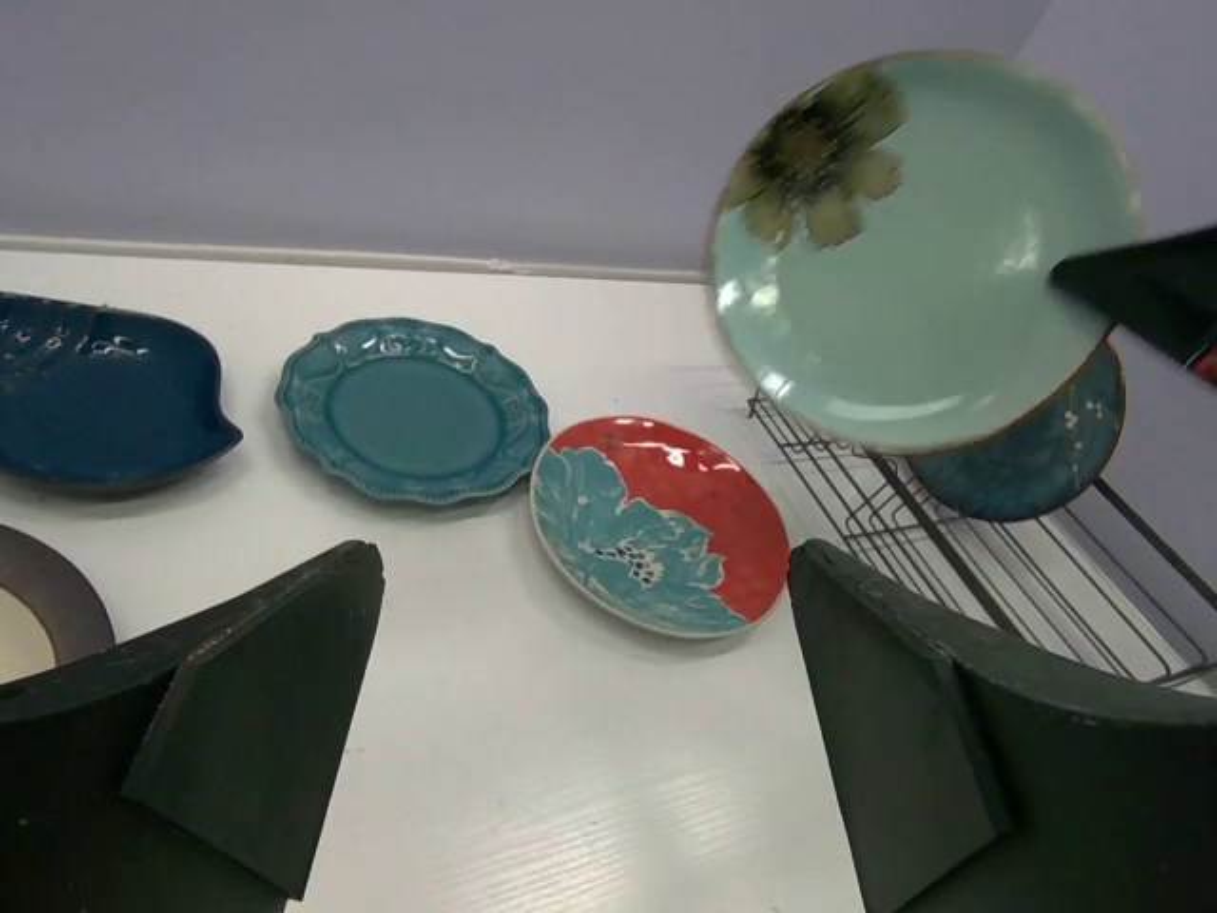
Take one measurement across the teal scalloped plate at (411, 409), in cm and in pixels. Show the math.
True size ≈ 20.2 cm
Edge pixels: (276, 397), (546, 423)
Apparent size = √((546 − 276)² + (423 − 397)²) = 271 px
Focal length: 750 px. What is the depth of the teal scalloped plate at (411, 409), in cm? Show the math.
Distance from the camera = focal length × true size / apparent size = 750 × 20.2 / 271 = 55.9 cm
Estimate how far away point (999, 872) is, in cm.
7.3
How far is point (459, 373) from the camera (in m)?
0.629
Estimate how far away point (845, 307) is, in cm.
38.0
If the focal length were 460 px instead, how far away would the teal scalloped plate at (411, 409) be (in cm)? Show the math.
Distance from the camera = focal length × true size / apparent size = 460 × 20.2 / 271 = 34.3 cm
